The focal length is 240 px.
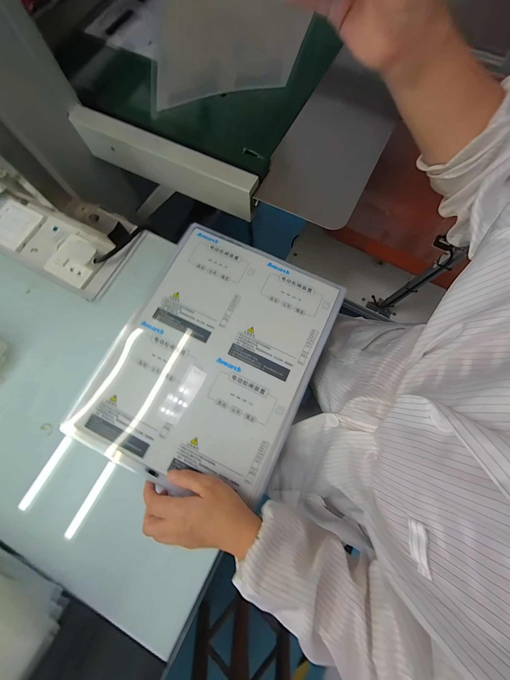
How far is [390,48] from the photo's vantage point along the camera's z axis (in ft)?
0.692

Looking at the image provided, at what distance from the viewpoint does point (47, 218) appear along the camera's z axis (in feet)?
1.518

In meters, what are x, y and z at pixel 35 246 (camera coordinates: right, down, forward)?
(-0.420, -0.178, 0.451)

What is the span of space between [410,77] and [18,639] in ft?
2.384

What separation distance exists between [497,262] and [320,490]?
325 mm

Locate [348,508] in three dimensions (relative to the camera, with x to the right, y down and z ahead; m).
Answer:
(0.132, 0.238, 0.333)

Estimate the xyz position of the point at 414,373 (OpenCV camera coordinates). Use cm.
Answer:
(16.1, 3.4, 23.8)

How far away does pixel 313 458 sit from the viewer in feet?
1.167

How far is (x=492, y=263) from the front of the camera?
0.201 meters

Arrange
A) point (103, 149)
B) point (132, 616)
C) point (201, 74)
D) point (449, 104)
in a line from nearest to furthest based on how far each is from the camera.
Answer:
point (449, 104) → point (132, 616) → point (201, 74) → point (103, 149)

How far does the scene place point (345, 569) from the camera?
25.7 centimetres

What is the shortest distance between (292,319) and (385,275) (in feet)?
1.810

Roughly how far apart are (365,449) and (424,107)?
1.246ft

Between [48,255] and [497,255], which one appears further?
[48,255]

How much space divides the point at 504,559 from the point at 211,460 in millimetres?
283

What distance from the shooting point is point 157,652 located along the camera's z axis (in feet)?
0.997

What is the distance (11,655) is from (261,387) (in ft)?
1.288

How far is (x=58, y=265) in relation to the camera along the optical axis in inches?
16.94

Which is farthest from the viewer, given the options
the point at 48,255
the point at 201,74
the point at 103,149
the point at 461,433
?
the point at 103,149

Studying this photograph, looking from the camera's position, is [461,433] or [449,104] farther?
[449,104]

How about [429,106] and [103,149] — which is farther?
[103,149]

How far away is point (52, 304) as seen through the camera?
0.550 m

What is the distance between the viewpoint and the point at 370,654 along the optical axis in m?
0.224
